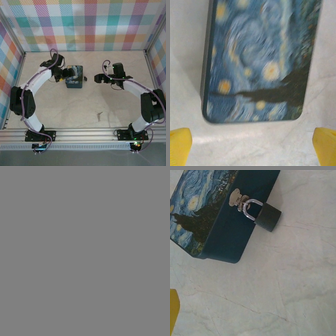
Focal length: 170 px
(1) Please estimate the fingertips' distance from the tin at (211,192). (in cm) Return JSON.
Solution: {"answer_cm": 16.3}
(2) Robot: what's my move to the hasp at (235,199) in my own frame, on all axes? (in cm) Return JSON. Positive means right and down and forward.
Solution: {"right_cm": -2.6, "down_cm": -1.6, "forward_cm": 13.9}
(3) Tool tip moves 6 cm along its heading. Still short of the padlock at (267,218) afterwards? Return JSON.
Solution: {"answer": true}
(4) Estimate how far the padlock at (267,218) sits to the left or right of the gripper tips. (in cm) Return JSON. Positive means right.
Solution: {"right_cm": 1.4}
